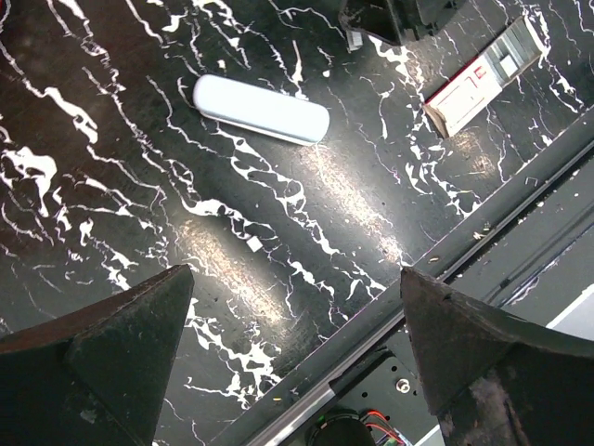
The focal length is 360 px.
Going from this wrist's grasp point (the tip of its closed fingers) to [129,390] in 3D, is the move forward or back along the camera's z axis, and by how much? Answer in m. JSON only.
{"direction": "back", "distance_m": 0.053}

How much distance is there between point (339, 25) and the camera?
1.030 ft

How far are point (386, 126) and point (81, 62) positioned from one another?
0.263m

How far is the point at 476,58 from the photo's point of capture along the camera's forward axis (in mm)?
331

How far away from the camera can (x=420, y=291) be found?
0.410ft

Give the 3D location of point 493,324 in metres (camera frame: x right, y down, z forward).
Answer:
(0.046, 0.023, 0.085)

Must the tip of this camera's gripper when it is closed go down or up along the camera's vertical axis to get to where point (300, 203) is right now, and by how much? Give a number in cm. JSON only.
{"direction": "up", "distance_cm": 4.0}

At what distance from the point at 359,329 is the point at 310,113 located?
22.2cm

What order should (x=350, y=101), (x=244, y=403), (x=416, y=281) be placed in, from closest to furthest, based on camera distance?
1. (x=416, y=281)
2. (x=350, y=101)
3. (x=244, y=403)

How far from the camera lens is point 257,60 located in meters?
0.307

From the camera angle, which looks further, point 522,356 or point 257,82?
point 257,82

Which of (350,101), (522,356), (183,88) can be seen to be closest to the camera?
(522,356)

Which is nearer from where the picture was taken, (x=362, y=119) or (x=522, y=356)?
(x=522, y=356)

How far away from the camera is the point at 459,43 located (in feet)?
1.097

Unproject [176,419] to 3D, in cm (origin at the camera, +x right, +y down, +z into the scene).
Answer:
(-11.8, 18.7, 34.8)

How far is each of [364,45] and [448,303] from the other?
0.284m

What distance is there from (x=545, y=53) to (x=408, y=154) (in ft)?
0.558

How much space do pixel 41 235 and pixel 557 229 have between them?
1.646 feet

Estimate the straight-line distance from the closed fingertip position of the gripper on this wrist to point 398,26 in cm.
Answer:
18.2

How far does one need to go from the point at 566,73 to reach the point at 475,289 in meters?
0.235

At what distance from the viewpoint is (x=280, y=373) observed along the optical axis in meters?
0.358

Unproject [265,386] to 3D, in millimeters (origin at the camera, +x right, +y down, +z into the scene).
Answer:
(-32, 159, 358)

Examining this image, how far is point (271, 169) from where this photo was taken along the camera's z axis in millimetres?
325

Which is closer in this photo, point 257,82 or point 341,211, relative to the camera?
point 257,82

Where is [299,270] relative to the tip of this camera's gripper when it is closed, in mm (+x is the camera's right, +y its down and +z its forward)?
(3, 23, 195)

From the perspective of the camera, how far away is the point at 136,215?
0.311m

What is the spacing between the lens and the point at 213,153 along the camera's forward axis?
0.314 meters
